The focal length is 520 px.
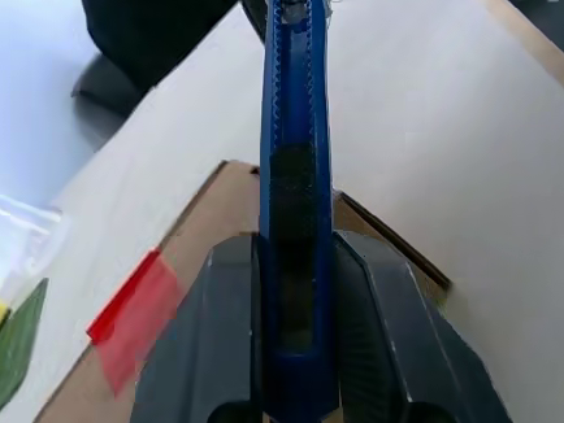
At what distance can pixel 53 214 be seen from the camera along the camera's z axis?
30.59 inches

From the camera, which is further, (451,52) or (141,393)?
(451,52)

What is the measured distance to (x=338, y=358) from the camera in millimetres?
81

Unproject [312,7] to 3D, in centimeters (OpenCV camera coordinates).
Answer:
(0.7, -5.1, 12.8)

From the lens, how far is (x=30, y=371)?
0.471 meters

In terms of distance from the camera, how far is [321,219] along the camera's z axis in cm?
9.4

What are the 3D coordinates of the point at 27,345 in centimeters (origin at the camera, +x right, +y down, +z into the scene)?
(-27.0, 14.3, 52.9)

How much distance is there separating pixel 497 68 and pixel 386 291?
8.86 inches

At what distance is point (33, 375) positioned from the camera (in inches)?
18.10

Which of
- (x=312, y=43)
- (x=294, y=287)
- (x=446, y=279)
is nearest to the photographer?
(x=294, y=287)

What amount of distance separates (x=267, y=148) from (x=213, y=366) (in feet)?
0.185

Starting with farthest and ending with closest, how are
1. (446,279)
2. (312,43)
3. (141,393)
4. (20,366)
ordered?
1. (20,366)
2. (446,279)
3. (312,43)
4. (141,393)

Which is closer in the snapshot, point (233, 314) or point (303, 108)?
point (233, 314)

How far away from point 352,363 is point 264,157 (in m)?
0.048

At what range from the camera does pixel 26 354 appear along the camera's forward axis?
0.513 metres

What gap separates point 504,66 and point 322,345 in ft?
0.732

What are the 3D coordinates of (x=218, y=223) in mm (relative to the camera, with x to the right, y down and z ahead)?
(-27, 5, 214)

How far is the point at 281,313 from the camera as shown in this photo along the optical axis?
85 mm

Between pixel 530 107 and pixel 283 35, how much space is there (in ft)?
0.473

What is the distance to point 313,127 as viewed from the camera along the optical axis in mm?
107

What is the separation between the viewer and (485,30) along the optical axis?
11.36 inches

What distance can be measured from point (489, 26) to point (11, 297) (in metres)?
0.740

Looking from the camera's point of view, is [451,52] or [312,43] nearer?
[312,43]
